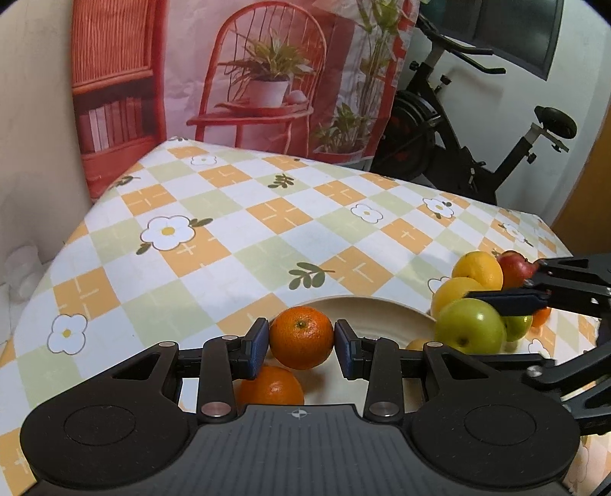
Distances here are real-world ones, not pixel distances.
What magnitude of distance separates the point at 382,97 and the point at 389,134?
0.253 m

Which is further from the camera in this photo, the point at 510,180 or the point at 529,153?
the point at 510,180

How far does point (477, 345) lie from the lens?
132mm

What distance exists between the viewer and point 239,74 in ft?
2.070

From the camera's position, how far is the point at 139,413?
0.052 meters

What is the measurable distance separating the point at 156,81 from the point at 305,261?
56.1cm

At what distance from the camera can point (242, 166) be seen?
394 mm

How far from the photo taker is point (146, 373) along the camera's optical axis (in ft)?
0.264

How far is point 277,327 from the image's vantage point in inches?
5.93

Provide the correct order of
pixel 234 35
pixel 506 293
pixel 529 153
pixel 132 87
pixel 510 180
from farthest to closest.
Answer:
pixel 510 180, pixel 529 153, pixel 234 35, pixel 132 87, pixel 506 293

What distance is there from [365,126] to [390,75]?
0.277m

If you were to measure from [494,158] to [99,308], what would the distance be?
1.643m

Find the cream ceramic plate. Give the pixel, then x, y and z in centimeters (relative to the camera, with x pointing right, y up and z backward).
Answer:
(382, 309), at (6.3, -3.9, -20.9)

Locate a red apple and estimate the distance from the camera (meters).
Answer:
[516,267], 0.243 meters

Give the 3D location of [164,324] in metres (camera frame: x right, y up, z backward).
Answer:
(-0.100, -0.050, -0.191)

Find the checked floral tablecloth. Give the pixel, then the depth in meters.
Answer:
(237,229), 0.286 meters

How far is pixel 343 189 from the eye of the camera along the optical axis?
39.4 centimetres

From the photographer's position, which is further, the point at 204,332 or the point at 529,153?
the point at 529,153

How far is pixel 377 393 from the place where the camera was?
0.067 meters

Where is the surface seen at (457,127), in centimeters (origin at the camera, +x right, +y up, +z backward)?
(86.1, 71.4, -127.3)
